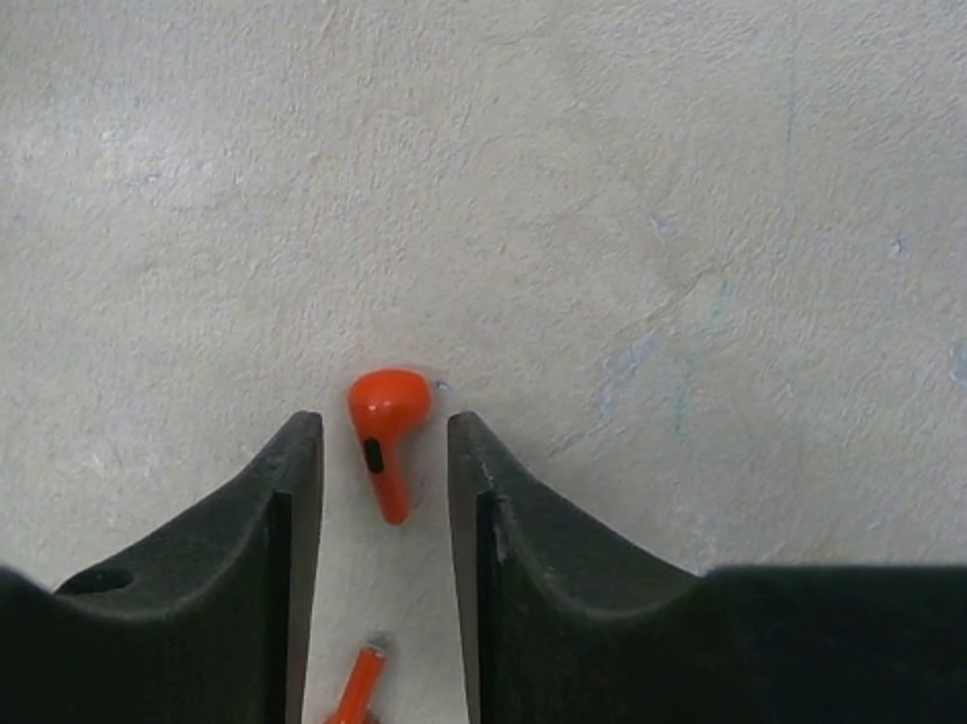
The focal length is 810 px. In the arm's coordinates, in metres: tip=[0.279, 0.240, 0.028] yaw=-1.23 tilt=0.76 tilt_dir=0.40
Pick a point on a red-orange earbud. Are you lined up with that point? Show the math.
Red-orange earbud: pixel (389, 400)
Going straight down, the gripper lands at: (386, 424)
Error right in the picture ~ -0.001 m
Error up in the picture ~ 0.004 m
Picture right, in the arm's axes = (cos(yaw), sin(yaw)) = (cos(-1.23), sin(-1.23)) = (0.334, -0.942)
Picture up, in the arm's axes = (-sin(yaw), cos(yaw)) = (0.942, 0.334)
Move = error right * picture right + error up * picture up = -0.001 * (0.334, -0.942) + 0.004 * (0.942, 0.334) = (0.003, 0.002) m
Goal = tip + move = (0.279, 0.240) + (0.003, 0.002) = (0.282, 0.242) m
Distance to move = sqrt(0.003**2 + 0.002**2) = 0.004 m
Lined up (within 0.02 m)? 0.004 < 0.02, so yes
